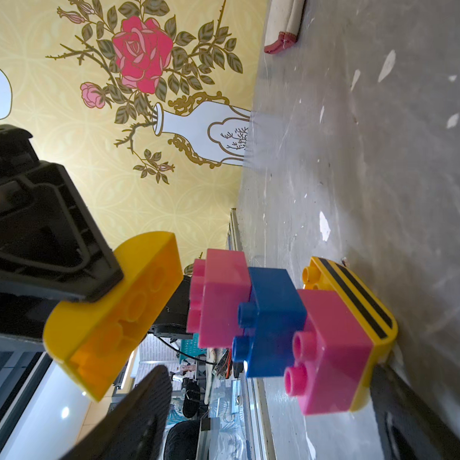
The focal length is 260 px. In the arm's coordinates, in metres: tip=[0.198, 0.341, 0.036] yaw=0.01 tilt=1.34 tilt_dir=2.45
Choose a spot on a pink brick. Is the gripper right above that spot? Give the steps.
Pink brick: pixel (333, 350)
Spot straight below the gripper: (268, 378)
Gap right in the picture ≈ 0.023 m
Gap up in the picture ≈ 0.012 m
Picture right, in the arm's axes = (cos(yaw), sin(yaw)) = (cos(0.01), sin(0.01)) = (1.000, 0.010)
Picture up, in the arm's axes = (-sin(yaw), cos(yaw)) = (-0.010, 1.000)
Move = gap right × picture right + gap up × picture up = 0.023 × (1.000, 0.010) + 0.012 × (-0.010, 1.000) = (0.023, 0.012) m
Target = tip + move = (0.198, 0.341) + (0.023, 0.012) = (0.221, 0.353) m
Length of the move = √(0.023² + 0.012²) = 0.026 m
Lined up (within 0.02 m)? 0.026 ≥ 0.02, so no
